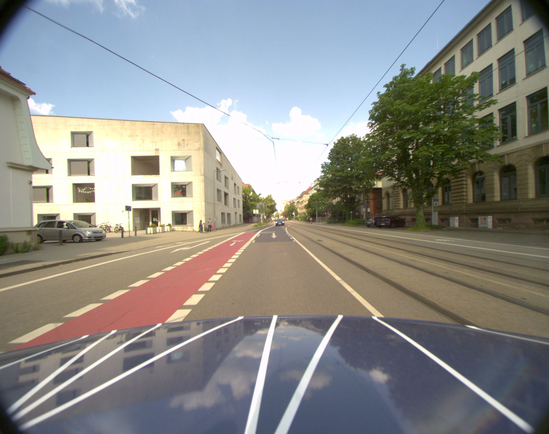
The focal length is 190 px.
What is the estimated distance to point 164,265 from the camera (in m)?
7.38

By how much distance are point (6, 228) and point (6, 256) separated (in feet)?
4.14

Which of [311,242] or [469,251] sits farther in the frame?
[311,242]

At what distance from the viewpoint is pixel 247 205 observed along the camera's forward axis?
191ft

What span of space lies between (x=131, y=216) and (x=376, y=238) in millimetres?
27254

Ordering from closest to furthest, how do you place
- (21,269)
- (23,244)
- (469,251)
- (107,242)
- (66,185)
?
(21,269) < (469,251) < (23,244) < (107,242) < (66,185)

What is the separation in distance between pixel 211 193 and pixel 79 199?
16510 millimetres

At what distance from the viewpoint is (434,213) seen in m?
20.1

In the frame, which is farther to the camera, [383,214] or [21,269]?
[383,214]

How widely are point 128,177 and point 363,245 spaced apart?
90.8 feet

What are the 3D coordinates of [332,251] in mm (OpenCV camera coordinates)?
(2678, 1527, 9111)

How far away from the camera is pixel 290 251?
933 cm

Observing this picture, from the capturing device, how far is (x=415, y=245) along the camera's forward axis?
10.2 m

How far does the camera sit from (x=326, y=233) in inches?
722

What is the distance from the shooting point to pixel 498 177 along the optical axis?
16833mm

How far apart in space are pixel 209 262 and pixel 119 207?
23.8m

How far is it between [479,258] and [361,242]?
17.7ft

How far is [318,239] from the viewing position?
1393 centimetres

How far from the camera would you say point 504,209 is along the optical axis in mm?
16082

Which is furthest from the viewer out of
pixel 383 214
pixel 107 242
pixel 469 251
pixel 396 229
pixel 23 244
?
pixel 383 214

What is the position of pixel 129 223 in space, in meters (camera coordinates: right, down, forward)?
(-18.25, 0.49, 24.16)

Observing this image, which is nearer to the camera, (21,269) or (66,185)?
(21,269)

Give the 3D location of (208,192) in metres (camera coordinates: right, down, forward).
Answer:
(-8.90, -3.57, 25.44)
